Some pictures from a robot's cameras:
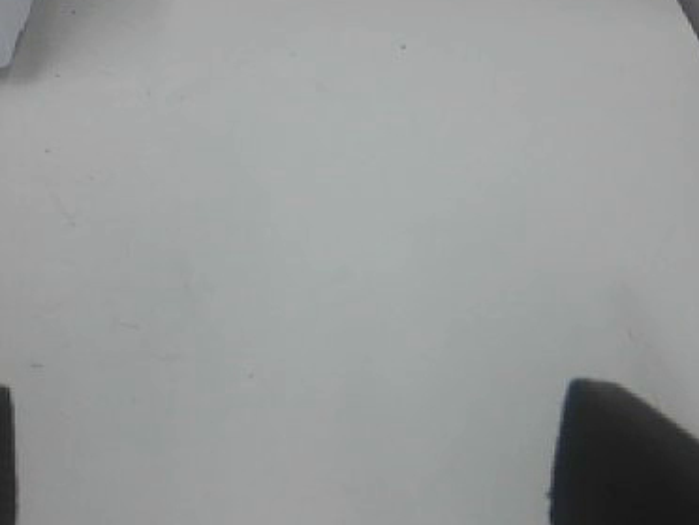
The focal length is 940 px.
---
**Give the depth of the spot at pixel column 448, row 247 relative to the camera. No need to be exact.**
464 millimetres.

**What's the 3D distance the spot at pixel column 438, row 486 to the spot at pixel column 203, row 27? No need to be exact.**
314 millimetres.

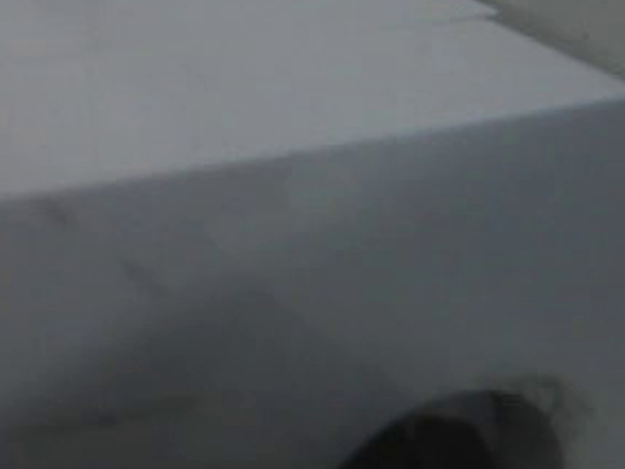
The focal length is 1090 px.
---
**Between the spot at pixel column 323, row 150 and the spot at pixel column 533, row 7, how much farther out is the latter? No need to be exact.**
64 millimetres.

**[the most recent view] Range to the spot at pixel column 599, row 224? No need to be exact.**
109 millimetres.

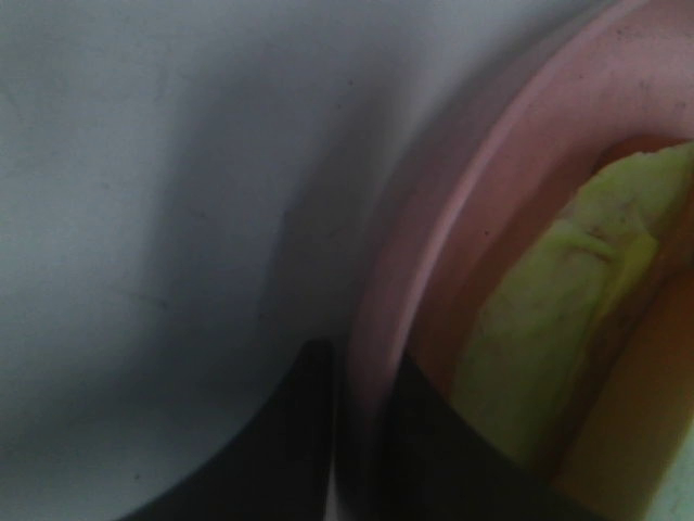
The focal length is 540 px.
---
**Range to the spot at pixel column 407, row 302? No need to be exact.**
95 millimetres.

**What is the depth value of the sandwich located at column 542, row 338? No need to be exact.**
122 millimetres.

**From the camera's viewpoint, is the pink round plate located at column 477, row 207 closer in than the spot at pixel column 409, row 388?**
No.

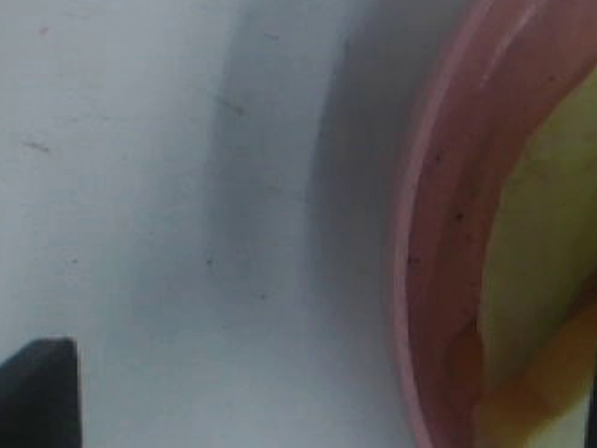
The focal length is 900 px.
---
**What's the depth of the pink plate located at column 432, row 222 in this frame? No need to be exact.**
215 millimetres.

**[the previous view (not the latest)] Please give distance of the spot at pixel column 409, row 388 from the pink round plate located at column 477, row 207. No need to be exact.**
46 millimetres.

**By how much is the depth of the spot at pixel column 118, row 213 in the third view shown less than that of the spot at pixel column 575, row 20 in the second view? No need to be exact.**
47 millimetres.

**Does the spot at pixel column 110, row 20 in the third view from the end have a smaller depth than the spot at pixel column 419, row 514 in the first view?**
Yes.

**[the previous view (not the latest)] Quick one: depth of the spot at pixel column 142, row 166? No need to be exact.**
100 millimetres.

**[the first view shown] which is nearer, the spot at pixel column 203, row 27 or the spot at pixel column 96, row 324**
The spot at pixel column 96, row 324.

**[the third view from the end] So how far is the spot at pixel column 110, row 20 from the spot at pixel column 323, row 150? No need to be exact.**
41 millimetres.

